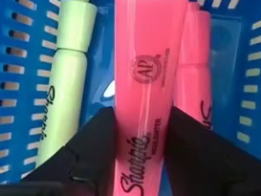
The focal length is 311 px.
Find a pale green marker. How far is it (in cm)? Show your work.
Location: (63, 75)
Edge pixels: (49, 78), (84, 84)
Span in the image = √((84 − 49)² + (84 − 78)²) = 36 px
True span ≈ 1.7 cm
Distance = focal length × true span ÷ span in the image = 311 × 1.7 ÷ 36 = 14.7 cm
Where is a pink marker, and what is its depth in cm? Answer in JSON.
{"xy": [146, 66], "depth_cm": 7.8}
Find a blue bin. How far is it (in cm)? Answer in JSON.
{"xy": [25, 37], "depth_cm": 13.1}
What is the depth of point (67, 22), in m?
0.145
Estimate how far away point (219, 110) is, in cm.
14.2
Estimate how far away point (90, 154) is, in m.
0.070
